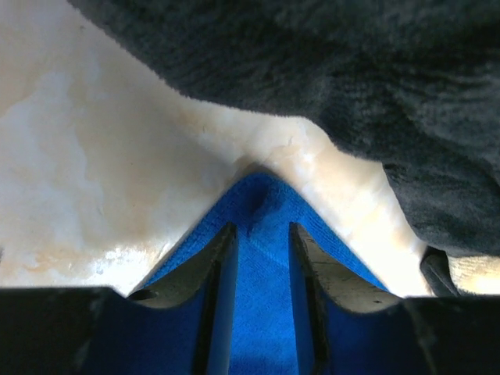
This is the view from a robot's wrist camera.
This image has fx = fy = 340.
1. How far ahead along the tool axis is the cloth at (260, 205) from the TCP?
1.8cm.
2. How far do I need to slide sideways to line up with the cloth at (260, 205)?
Left by 0.1cm.
